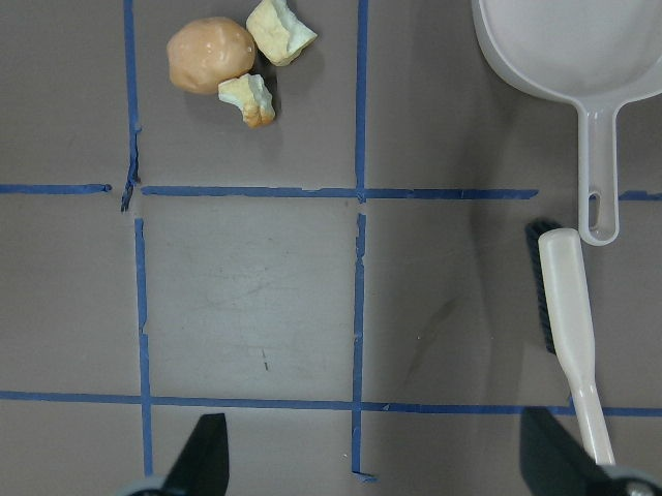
1. If a horizontal line sweeps down the photo from its top edge, which would it touch first, the handle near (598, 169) or the white dustpan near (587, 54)?
the white dustpan
2. With pixel x increasing to the right, is the handle's x-coordinate minus the image centre's x positive or negative?
positive
3. With pixel rows counted downward from the top edge, which has the larger row number, the white dustpan or the handle?
the handle
